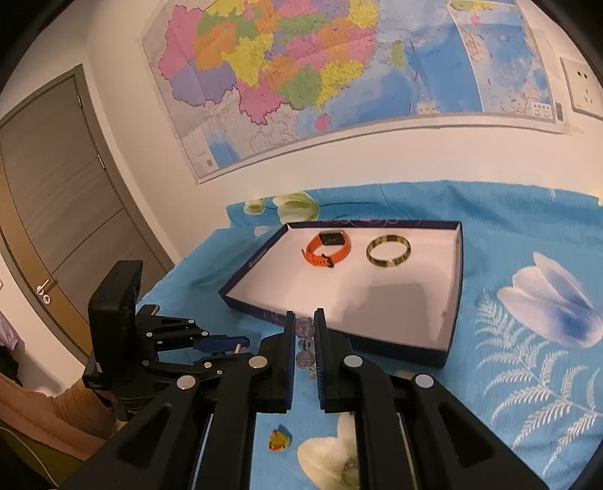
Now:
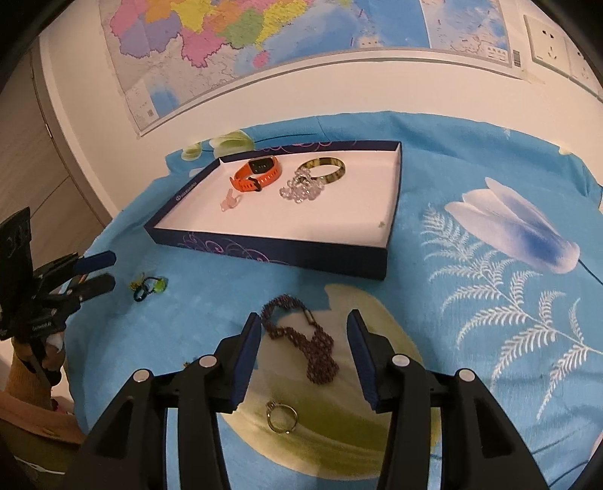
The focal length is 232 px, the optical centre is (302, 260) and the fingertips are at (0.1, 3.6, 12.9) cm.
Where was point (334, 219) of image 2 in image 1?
[403, 307]
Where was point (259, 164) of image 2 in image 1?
[329, 237]
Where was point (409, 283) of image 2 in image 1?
[462, 370]
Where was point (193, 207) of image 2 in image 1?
[264, 275]
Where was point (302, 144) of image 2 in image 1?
[370, 220]
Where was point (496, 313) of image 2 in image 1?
[525, 393]
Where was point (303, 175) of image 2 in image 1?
[373, 256]
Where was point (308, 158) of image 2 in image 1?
[376, 234]
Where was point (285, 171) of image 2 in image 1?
[355, 248]
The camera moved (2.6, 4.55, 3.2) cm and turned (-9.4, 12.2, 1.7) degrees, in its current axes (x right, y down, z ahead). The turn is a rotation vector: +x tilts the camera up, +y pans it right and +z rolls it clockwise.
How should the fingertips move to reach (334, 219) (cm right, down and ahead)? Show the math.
In image 1: (403, 307)
Lens distortion: too large to triangulate
Estimated depth: about 21.0 cm
Right of the camera = (x - centre x) * depth / focal length = (334 - 302) * 21.0 / 232 = 2.9 cm
Down from the camera = (y - centre y) * depth / focal length = (219 - 260) * 21.0 / 232 = -3.7 cm
From the fingertips = (right, down, depth) - fingertips = (2.9, -3.7, 21.0) - (0.1, 3.6, 12.9) = (2.8, -7.3, 8.1) cm
Between the fingers? no
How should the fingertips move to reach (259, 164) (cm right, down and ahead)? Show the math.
In image 1: (329, 237)
Lens distortion: too large to triangulate
Estimated depth: about 30.9 cm
Right of the camera: about -6.3 cm
Down from the camera: about -13.8 cm
From the fingertips = (right, down, depth) - fingertips = (-6.3, -13.8, 30.9) - (0.1, 3.6, 12.9) = (-6.4, -17.4, 18.0) cm
Between the fingers? no
